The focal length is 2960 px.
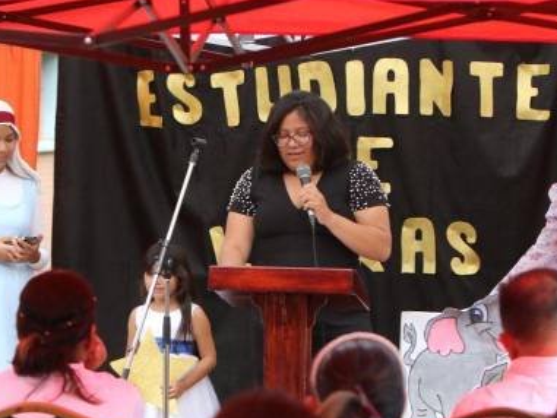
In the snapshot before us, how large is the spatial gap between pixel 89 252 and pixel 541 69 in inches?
96.7

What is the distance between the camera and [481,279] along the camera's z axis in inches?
574

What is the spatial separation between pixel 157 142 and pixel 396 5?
13.2 feet

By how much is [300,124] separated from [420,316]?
2.04 m

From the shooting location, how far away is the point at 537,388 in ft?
24.2

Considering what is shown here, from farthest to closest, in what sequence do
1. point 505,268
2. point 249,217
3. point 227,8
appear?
point 505,268 > point 249,217 > point 227,8

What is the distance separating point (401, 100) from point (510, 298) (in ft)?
23.0

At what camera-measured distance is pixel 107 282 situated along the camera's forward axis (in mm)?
14946

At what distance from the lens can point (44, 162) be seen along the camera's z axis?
1653 cm

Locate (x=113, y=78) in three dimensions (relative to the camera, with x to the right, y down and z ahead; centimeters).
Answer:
(-83, -66, 1486)

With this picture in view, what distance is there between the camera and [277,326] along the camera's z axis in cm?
969

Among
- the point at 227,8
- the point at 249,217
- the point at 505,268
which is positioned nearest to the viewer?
the point at 227,8

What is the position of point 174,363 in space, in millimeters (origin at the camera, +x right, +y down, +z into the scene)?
(-375, 557, 10696)

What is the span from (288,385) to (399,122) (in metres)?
4.94

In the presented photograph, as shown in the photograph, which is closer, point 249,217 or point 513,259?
point 249,217

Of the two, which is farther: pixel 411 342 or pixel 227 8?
pixel 411 342

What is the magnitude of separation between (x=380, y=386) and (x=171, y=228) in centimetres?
482

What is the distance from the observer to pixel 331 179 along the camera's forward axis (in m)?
11.5

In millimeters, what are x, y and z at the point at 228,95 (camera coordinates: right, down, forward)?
(-248, -565, 14787)

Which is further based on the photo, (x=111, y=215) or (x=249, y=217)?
(x=111, y=215)

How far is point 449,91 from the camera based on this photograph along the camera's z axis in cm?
1455

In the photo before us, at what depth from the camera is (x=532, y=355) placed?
7539mm

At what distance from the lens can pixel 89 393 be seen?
7942 millimetres
